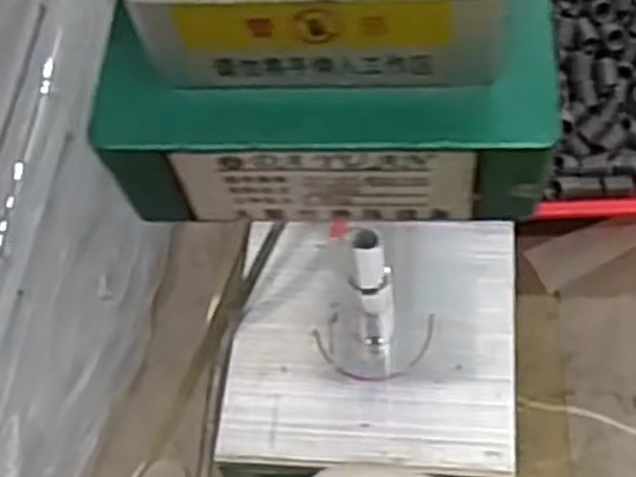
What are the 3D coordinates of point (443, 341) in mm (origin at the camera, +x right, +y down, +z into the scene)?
(54, 44, 385)

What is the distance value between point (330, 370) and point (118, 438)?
4.41 inches

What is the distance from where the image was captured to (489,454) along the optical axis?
360 millimetres

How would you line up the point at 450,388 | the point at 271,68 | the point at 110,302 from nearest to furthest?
the point at 271,68
the point at 450,388
the point at 110,302

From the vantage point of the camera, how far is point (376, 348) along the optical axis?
1.268 ft

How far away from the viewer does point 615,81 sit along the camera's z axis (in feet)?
1.507

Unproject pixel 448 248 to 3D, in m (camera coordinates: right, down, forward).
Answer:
(0.058, 0.005, 0.402)

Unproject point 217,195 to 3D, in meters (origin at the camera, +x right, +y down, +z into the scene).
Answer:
(-0.023, -0.010, 0.208)

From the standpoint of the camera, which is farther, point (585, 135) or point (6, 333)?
point (585, 135)

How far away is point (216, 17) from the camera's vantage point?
0.179m

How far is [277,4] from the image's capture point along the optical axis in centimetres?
17.6

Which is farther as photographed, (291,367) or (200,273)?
(200,273)

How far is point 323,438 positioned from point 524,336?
12.1cm

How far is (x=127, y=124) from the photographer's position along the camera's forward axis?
19.6 centimetres

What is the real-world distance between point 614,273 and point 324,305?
153mm

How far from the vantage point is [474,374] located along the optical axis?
1.239 feet

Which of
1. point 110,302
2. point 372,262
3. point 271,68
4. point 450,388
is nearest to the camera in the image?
point 271,68

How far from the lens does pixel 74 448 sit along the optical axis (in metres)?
0.413

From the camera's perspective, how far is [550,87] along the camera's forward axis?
0.630 ft

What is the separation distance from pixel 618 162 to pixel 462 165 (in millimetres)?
286

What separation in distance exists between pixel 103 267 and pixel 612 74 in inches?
10.58
